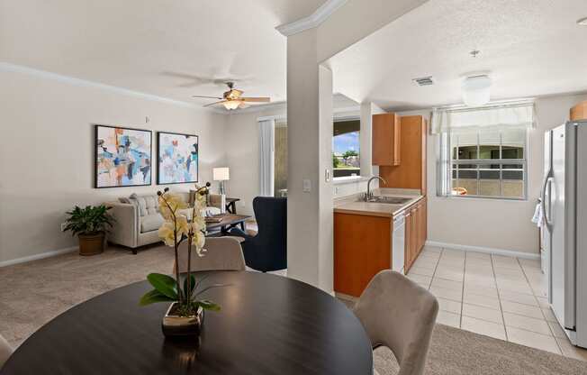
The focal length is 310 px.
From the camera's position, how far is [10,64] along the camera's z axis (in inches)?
157

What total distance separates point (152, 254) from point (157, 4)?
3.38 m

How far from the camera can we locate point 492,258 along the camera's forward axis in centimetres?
450

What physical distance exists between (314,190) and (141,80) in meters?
3.53

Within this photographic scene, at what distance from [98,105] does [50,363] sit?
5.07 m

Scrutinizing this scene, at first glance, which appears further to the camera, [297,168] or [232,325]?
[297,168]

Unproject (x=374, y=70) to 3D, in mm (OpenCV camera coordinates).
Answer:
(829, -1186, 3168)

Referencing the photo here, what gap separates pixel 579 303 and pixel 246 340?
257cm

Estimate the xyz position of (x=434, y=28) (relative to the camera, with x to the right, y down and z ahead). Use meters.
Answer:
(1.03, -1.16, 2.27)

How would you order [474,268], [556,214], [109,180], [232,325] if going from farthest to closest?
[109,180] > [474,268] > [556,214] > [232,325]

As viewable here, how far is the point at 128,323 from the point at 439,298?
2.97 meters

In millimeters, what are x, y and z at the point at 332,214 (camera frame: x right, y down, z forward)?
(385, 270, 3064)

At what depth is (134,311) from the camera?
1.14 metres

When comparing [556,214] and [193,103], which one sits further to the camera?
[193,103]

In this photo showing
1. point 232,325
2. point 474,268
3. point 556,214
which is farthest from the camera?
point 474,268

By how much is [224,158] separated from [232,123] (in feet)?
2.69

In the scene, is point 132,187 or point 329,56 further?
point 132,187

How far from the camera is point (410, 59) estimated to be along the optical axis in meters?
2.89

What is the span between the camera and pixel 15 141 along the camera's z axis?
13.4ft

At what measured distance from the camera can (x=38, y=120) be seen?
428 cm

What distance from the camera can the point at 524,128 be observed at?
4.52 metres

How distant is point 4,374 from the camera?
77 centimetres

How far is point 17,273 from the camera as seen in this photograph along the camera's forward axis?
3762 millimetres
